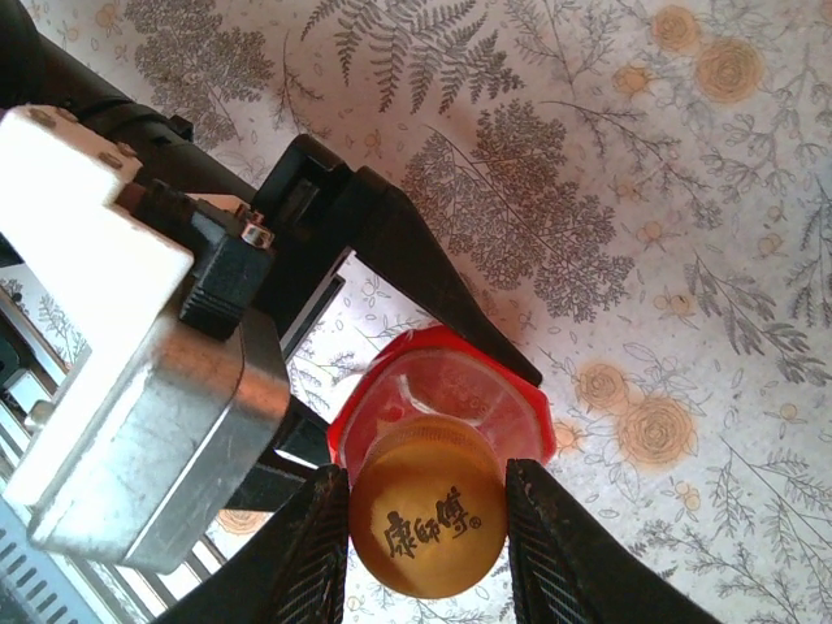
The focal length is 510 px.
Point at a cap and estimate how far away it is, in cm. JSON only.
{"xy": [429, 523], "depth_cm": 9.1}
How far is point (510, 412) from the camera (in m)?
0.137
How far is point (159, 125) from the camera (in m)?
0.154
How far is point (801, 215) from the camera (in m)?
0.295
